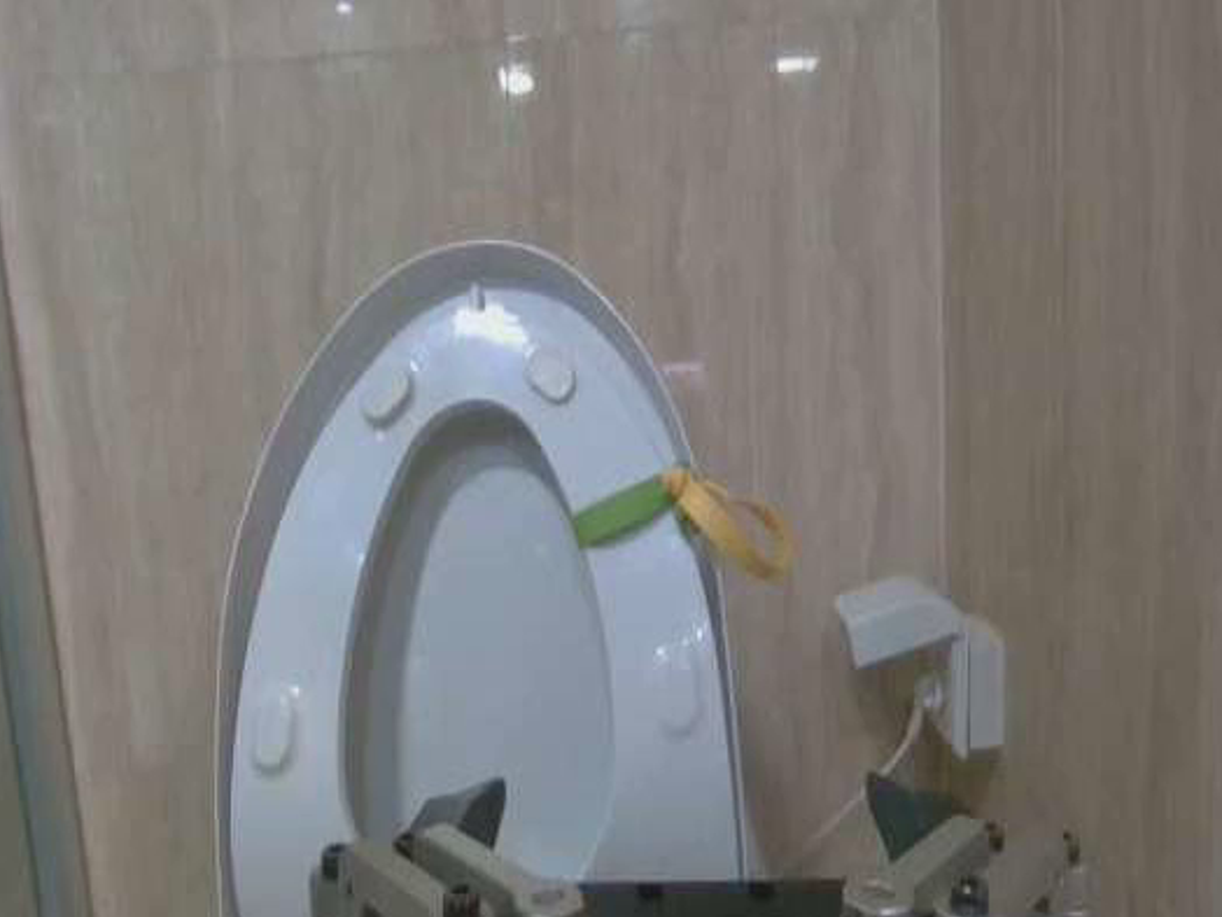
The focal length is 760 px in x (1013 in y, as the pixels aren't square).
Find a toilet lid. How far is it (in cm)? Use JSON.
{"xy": [427, 640], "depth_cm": 62.1}
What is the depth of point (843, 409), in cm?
89.4
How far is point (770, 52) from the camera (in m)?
0.840
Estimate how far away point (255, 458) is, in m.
0.885
